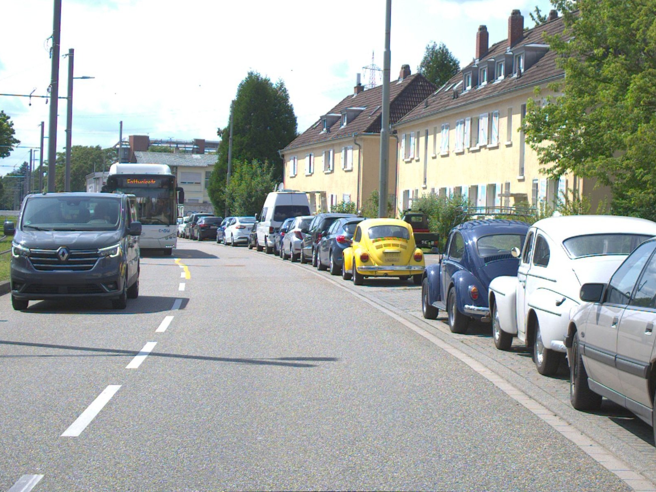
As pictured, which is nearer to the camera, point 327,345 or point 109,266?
point 327,345

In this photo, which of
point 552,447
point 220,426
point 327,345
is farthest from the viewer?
point 327,345

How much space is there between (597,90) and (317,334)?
21.6 meters

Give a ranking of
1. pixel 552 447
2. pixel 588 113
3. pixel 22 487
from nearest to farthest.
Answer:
pixel 22 487, pixel 552 447, pixel 588 113

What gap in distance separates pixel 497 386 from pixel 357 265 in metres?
20.7

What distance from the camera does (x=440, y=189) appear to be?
224 ft

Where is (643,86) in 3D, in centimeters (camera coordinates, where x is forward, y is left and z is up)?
(3967, -893, 449)

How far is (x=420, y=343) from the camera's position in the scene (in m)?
17.1

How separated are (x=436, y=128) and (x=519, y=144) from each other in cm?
1428

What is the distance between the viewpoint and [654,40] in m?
39.4

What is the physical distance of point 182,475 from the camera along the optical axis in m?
8.41

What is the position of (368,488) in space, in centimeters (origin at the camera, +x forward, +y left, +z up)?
(807, -23, -138)

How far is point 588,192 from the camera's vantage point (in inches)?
1846

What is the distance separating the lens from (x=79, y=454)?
926cm

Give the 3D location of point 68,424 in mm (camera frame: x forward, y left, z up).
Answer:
(10386, 1917, -1315)

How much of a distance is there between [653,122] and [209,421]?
99.8 feet

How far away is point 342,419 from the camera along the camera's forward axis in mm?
10746

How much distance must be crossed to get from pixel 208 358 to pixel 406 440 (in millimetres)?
5705

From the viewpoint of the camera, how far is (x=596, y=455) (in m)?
9.21

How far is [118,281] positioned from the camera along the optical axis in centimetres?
2286

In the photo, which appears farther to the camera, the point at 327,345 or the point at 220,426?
the point at 327,345

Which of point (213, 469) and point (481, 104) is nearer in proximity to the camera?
point (213, 469)

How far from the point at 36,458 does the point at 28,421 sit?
5.57 ft
